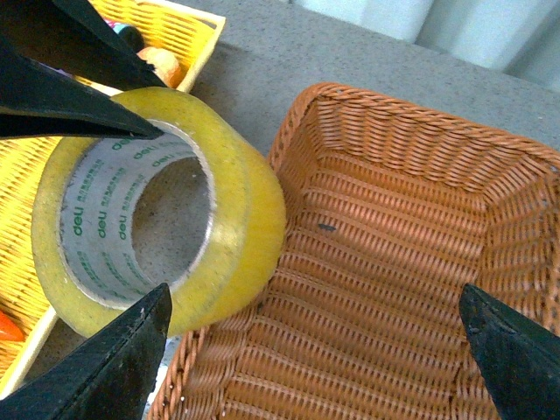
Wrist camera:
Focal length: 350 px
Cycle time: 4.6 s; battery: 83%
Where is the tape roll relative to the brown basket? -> The tape roll is held above the left edge of the brown basket.
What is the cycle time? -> 4.6 s
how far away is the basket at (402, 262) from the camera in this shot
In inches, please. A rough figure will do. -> 12 inches, roughly.
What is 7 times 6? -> 42
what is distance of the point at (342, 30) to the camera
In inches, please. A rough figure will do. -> That's 16 inches.
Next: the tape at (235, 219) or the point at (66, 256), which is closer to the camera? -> Should be the tape at (235, 219).
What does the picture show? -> A black gripper holds a roll of yellowish tape beside an empty brown basket, with a yellow basket on the left.
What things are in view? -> A tape roll, a brown basket, a yellow basket with items in it, and black gripper fingers.
